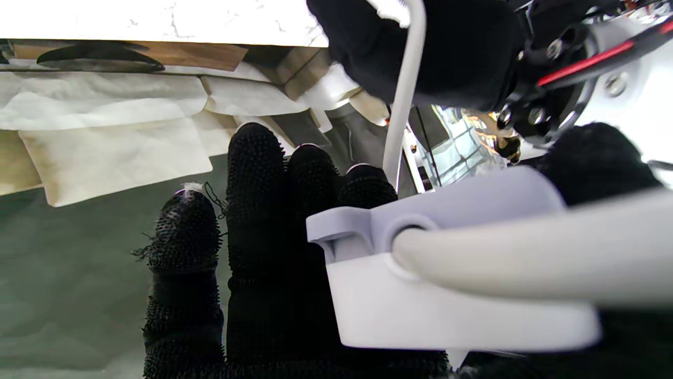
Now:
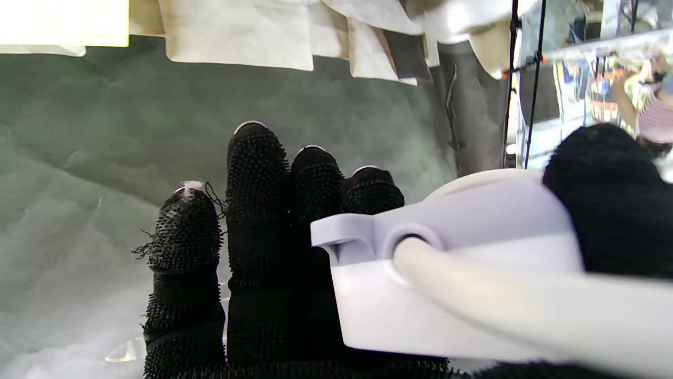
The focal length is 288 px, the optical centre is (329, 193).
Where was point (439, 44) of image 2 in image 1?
[327, 112]
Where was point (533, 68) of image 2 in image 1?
[413, 106]
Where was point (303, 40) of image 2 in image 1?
[195, 147]
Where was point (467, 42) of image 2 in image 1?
[348, 104]
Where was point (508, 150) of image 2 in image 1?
[416, 180]
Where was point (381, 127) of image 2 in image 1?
hidden
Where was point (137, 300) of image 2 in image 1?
out of view
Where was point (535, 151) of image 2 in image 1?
[442, 171]
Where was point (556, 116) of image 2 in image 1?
[447, 137]
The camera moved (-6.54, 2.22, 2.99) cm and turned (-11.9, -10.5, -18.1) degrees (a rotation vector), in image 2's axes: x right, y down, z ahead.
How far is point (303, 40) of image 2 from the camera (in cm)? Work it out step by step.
Same point in image 1: (195, 147)
Lens distortion: small
Without the rotation = (195, 147) rotated by (11.9, 10.5, 18.1) degrees = (277, 56)
Shift in x = 277 - 303 = -26 px
Pixels from centre = 277 - 329 = -52 px
Depth = (focal length · move right - pixels from centre · move ahead) / shift = (288 · (-6.54) - (-52) · 2.99) / (-26) = (-1883.52 - (-155.48)) / (-26) = -1728.04 / (-26) = 66.5 cm
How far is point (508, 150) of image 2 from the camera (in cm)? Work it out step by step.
Same point in image 1: (416, 180)
Lens distortion: small
Without the rotation = (416, 180) rotated by (11.9, 10.5, 18.1) degrees = (489, 156)
Shift in x = 489 - 508 = -19 px
Pixels from centre = 489 - 329 = 160 px
Depth = (focal length · move right - pixels from centre · move ahead) / shift = (288 · (-6.54) - 160 · 2.99) / (-19) = (-1883.52 - 478.4) / (-19) = -2361.92 / (-19) = 124.3 cm
